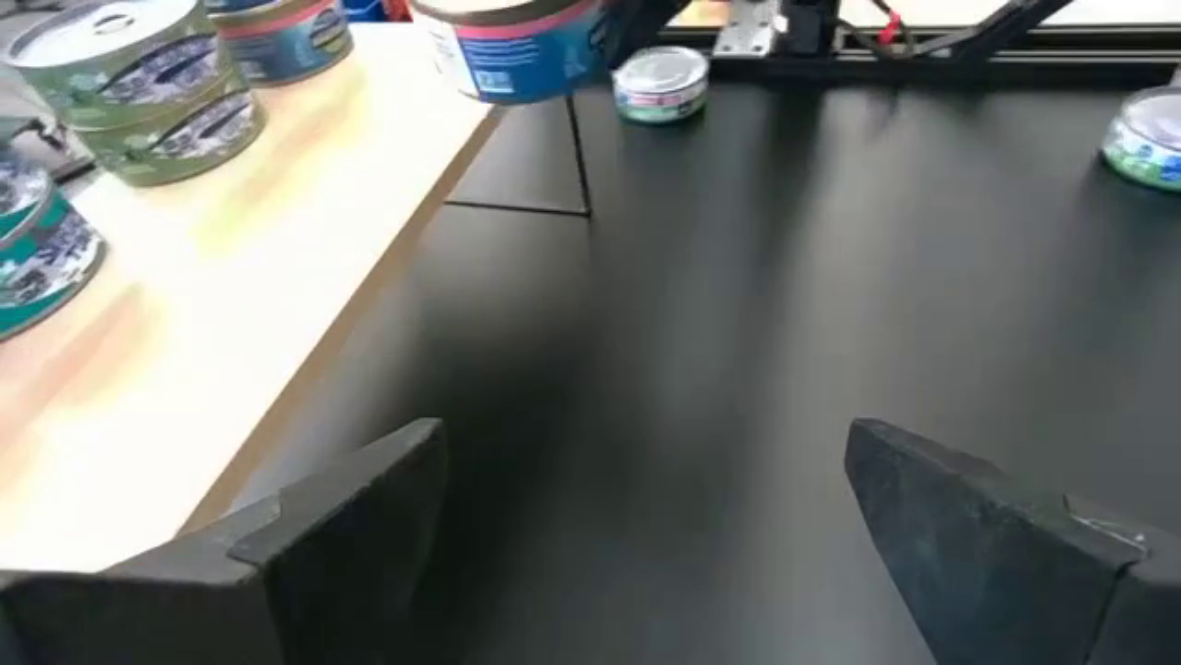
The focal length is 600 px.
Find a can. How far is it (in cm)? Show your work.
Position in the image: (661, 84)
Edges: (613, 84), (705, 84)
Span in pixels = 705 - 613 = 92 px
Real span ≈ 8.3 cm
Distance from the camera = focal length * real span / span in pixels = 600 * 8.3 / 92 = 54.1 cm
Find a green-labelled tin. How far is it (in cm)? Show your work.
Position in the image: (157, 150)
Edges: (167, 114), (190, 174)
Span in pixels = sqrt((190 - 167)^2 + (174 - 114)^2) = 64 px
Real span ≈ 2.9 cm
Distance from the camera = focal length * real span / span in pixels = 600 * 2.9 / 64 = 27.2 cm
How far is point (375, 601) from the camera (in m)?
0.079
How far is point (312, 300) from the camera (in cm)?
23.3
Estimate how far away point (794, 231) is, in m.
0.433
